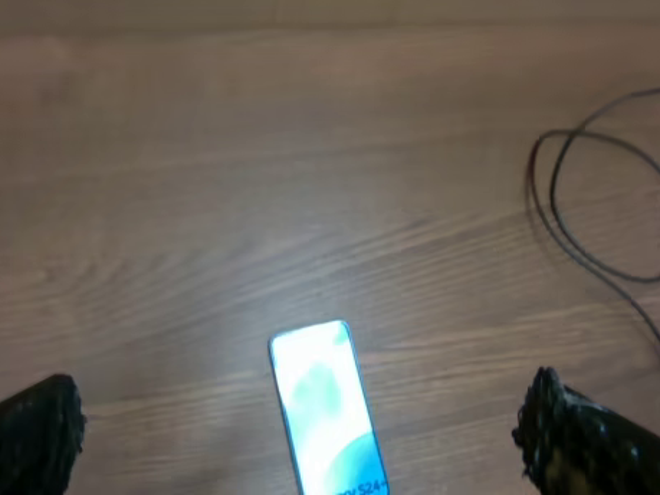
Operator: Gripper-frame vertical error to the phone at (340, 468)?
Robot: 28.3 centimetres down.
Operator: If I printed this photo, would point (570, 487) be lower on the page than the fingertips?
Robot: Yes.
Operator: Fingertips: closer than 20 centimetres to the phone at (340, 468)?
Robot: No.
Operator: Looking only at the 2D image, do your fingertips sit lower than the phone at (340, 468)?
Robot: No.
